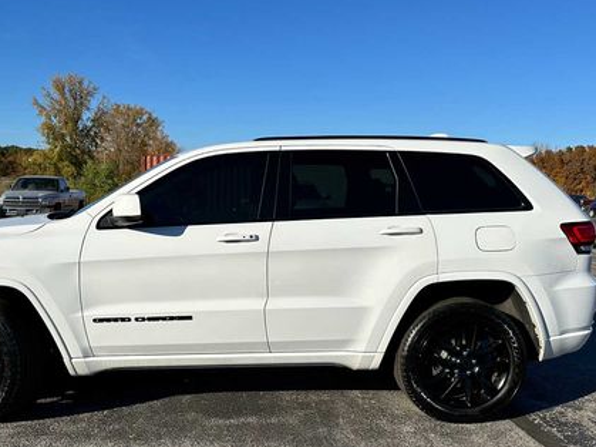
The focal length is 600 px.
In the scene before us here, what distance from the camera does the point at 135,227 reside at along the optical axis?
3.85m

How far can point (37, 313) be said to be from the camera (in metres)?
3.91

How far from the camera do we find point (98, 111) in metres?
40.7

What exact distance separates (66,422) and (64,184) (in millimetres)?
19518

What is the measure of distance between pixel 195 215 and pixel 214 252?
0.97 feet

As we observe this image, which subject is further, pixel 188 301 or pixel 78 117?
pixel 78 117

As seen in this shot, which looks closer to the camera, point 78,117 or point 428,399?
point 428,399

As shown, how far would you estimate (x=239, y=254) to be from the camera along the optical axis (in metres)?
3.88

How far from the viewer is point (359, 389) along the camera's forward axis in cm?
480

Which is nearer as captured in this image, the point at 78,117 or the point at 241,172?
the point at 241,172

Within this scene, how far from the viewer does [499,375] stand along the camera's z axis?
13.8ft

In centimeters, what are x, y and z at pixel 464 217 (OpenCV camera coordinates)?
(111, -4, 417)

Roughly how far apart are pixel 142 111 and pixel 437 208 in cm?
4098

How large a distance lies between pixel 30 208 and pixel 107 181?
5749 mm

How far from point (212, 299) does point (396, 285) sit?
3.98ft

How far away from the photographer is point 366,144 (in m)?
4.32

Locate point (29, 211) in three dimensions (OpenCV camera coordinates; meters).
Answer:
(-9.32, -0.44, 20.06)

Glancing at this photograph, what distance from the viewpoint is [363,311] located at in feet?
13.2

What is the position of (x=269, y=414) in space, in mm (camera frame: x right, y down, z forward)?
(-202, 1357, 4178)

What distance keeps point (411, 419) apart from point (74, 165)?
38.9 m

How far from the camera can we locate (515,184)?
4300mm
